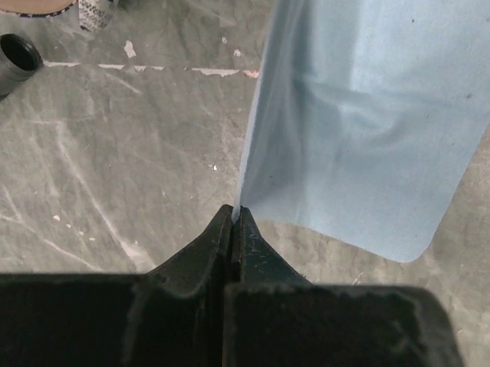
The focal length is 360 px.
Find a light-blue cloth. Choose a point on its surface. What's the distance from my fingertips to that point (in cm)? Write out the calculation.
Where the fingertips would meet: pixel (236, 212), depth ≈ 14.9 cm
Light-blue cloth: pixel (395, 41), depth ≈ 14.6 cm
Forward = object depth - fingertip depth = 14.6 - 14.9 = -0.3 cm
Right of the fingertips ≈ 6.5 cm
Down from the fingertips ≈ -7.0 cm
Total distance = √(forward² + right² + down²) = √((-0.3)² + 6.5² + (-7.0)²) = 9.6 cm
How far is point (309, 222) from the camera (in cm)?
18.1
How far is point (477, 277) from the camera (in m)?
0.162
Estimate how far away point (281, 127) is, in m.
0.171
